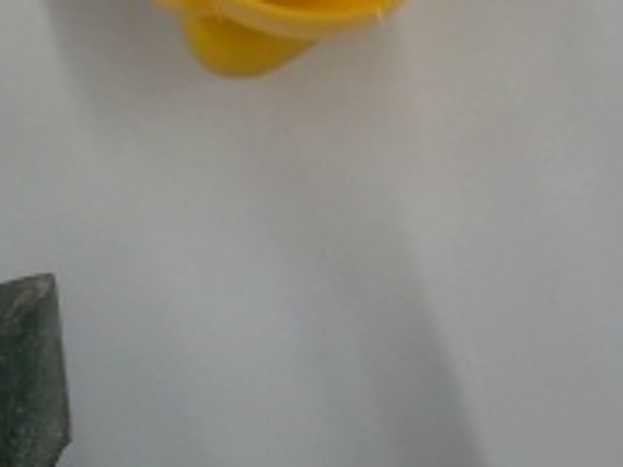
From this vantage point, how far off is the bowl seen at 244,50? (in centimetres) approx. 16.4 cm
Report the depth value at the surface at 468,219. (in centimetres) approx. 16.8 cm
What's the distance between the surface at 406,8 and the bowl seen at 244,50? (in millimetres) approx. 42 mm
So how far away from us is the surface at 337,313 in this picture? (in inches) approx. 6.4 in
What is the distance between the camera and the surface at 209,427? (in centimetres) approx. 15.6 cm
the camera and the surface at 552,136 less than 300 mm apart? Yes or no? yes
